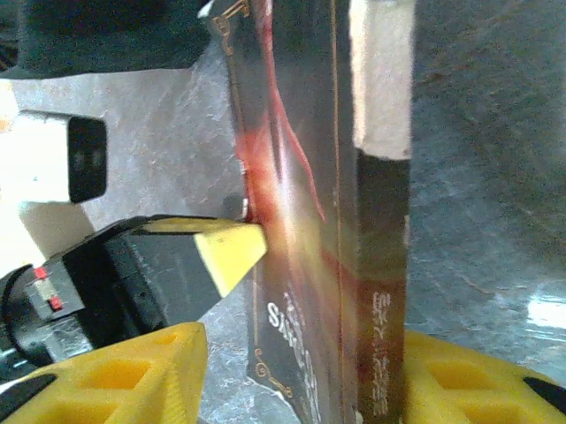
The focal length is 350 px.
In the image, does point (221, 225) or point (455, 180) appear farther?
point (221, 225)

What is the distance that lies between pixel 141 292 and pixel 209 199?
0.08 metres

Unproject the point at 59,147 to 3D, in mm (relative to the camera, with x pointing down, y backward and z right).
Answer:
(-28, -157, -104)

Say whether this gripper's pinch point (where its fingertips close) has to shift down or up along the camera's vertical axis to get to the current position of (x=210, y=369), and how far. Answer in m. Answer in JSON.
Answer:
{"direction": "down", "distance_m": 0.101}

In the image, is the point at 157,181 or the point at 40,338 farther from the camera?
the point at 157,181

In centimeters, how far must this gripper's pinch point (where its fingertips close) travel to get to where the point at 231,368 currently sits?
19.9

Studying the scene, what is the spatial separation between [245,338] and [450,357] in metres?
0.19

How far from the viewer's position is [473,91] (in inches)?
4.37

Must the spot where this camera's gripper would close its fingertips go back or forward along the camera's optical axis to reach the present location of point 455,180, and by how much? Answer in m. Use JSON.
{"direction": "forward", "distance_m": 0.028}

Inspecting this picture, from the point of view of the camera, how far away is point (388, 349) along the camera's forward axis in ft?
0.19

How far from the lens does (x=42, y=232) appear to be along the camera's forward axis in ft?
0.54

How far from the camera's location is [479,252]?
0.396ft

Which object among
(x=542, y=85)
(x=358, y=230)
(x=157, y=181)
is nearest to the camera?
(x=358, y=230)

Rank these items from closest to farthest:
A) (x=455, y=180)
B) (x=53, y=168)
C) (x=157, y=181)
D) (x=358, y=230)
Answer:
(x=358, y=230) < (x=455, y=180) < (x=53, y=168) < (x=157, y=181)

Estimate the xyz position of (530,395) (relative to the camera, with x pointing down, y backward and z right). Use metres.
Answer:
(0.032, -0.059, 0.042)

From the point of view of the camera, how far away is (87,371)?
66 millimetres

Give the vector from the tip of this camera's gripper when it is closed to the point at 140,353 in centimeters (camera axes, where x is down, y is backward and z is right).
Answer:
(-0.5, 2.1, -3.1)

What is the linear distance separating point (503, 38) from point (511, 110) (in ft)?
0.07

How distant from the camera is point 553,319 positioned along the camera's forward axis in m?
0.11

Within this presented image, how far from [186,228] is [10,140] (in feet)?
0.29

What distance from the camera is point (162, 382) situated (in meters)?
0.06

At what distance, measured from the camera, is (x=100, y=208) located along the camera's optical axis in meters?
0.40

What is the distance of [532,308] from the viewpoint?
0.371 feet

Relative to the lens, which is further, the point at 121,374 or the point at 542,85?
the point at 542,85

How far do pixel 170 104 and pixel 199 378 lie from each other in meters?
0.20

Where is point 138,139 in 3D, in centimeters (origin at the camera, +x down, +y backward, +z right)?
(-5.9, -29.1, -12.5)

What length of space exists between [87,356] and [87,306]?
0.09 meters
